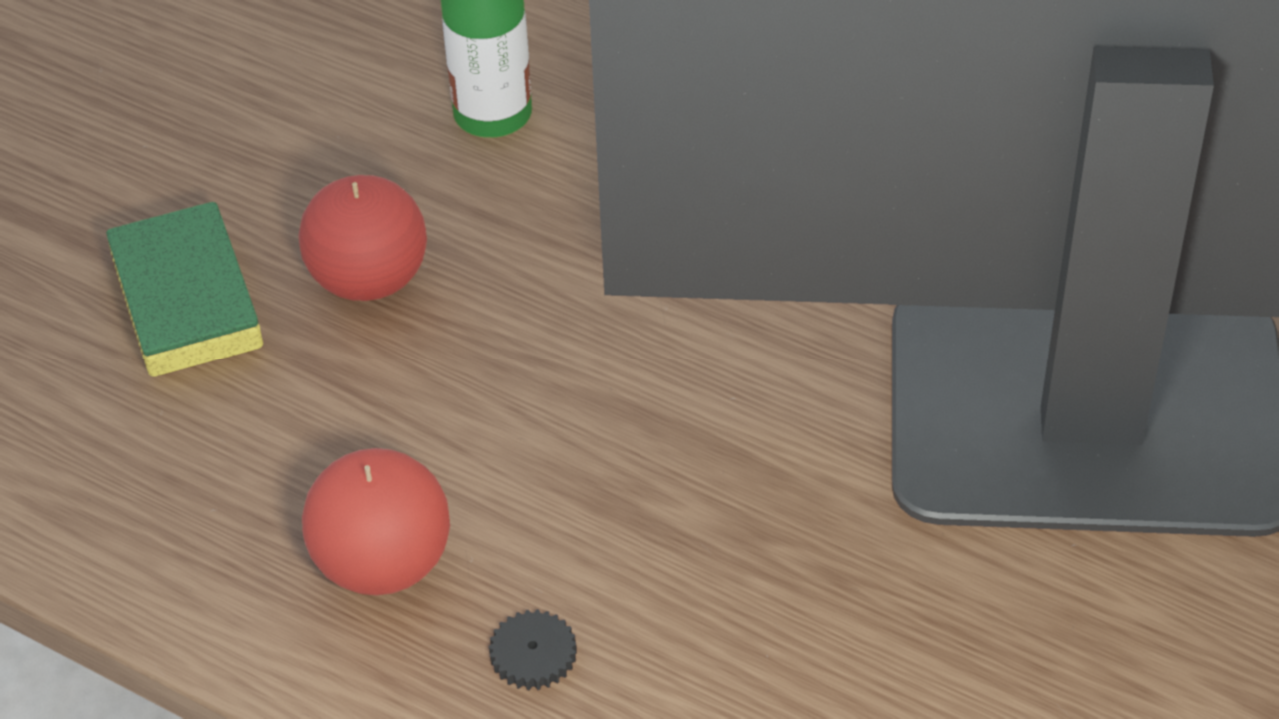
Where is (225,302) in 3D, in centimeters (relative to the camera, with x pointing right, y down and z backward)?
(-23.9, -3.3, -148.0)

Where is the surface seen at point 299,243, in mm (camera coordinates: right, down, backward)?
(-198, -68, -1489)

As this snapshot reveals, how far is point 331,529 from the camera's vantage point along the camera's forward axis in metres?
1.326

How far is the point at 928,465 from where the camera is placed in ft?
4.617

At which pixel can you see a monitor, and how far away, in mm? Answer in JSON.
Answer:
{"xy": [983, 206], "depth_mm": 1318}

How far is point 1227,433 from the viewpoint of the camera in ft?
4.649

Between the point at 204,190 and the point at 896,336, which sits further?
the point at 204,190

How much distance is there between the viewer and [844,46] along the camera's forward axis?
4.072 ft

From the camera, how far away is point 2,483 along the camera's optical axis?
1428mm

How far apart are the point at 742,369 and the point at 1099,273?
24.2 centimetres

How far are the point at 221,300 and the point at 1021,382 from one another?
1.512 ft

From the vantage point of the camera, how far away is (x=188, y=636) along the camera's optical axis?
1.357m

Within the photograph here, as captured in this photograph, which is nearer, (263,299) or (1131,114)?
(1131,114)

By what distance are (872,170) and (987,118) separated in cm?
6.7

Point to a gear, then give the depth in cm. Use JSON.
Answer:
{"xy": [533, 649], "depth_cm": 133.6}

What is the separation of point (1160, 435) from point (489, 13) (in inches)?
18.30

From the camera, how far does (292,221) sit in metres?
1.556

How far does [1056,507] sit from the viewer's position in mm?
1386

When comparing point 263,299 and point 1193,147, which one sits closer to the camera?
point 1193,147
